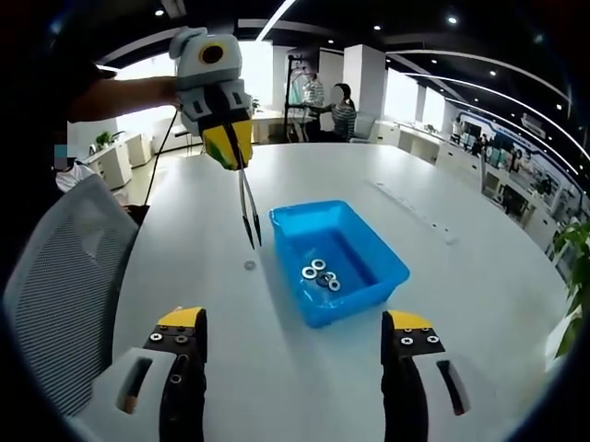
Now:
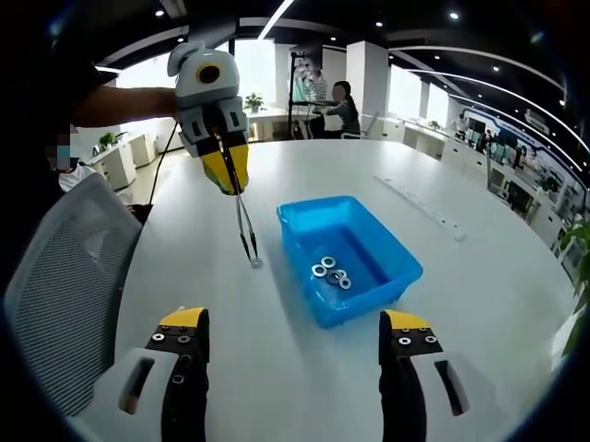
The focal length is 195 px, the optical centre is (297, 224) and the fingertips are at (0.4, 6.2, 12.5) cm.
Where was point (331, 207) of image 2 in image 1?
[322, 211]
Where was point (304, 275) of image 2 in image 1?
[295, 277]
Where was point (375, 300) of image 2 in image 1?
[363, 301]
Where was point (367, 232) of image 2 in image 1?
[357, 236]
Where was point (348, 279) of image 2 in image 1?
[337, 281]
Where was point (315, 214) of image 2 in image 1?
[307, 217]
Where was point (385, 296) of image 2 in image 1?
[373, 297]
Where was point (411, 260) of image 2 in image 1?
[398, 263]
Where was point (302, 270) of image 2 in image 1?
[293, 272]
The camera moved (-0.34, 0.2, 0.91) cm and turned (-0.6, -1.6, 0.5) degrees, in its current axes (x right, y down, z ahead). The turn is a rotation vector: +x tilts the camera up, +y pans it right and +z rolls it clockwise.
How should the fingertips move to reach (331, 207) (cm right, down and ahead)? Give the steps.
In image 1: (322, 211)
Lens distortion: small
Corrected for the turn = (322, 211) rotated by (0.6, 1.6, -0.5) degrees = (327, 209)
Disparity in x = 327 − 331 = -4 px, too small to triangulate
Depth ≈ 29.1 cm
Right of the camera = (x − centre x) × depth ÷ focal length = (331 − 297) × 29.1 ÷ 195 = 5.1 cm
Down from the camera = (y − centre y) × depth ÷ focal length = (207 − 224) × 29.1 ÷ 195 = -2.5 cm
From the fingertips = (right, down, depth) − fingertips = (5.1, -2.5, 29.1) − (0.4, 6.2, 12.5) = (4.7, -8.7, 16.6) cm
Would the fingertips close on that exact spot? no
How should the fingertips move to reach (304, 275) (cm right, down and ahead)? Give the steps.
In image 1: (295, 277)
Lens distortion: small
Corrected for the turn = (295, 277) rotated by (0.6, 1.6, -0.5) degrees = (301, 275)
Disparity in x = 301 − 304 = -3 px, too small to triangulate
Depth ≈ 19.7 cm
Right of the camera ≈ 0.8 cm
Down from the camera ≈ 5.3 cm
From the fingertips = (right, down, depth) − fingertips = (0.8, 5.3, 19.7) − (0.4, 6.2, 12.5) = (0.4, -0.9, 7.2) cm
Would the fingertips close on that exact spot? no
